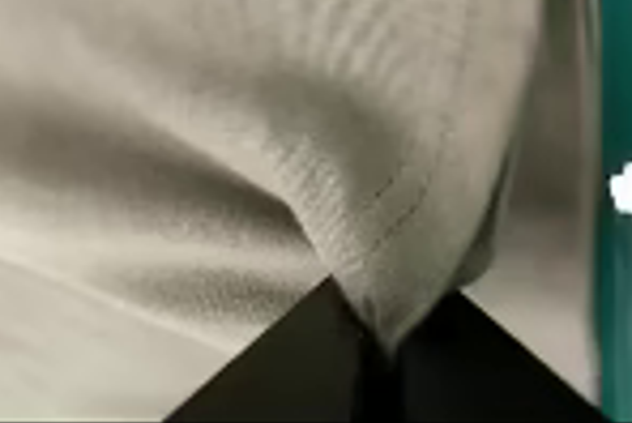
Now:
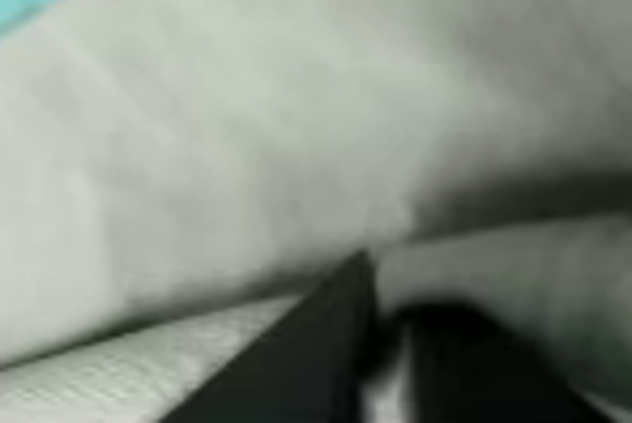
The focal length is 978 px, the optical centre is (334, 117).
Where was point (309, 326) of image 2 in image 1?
on the gripper
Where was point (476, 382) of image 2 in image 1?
on the gripper
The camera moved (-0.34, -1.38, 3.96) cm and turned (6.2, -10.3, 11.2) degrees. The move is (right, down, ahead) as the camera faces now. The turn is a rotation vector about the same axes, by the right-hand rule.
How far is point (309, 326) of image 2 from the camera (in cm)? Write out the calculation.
Same point in image 1: it moves with the camera, so can't triangulate
Depth ≈ 13.3 cm
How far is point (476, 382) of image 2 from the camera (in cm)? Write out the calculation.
Same point in image 1: it moves with the camera, so can't triangulate
Depth ≈ 11.5 cm
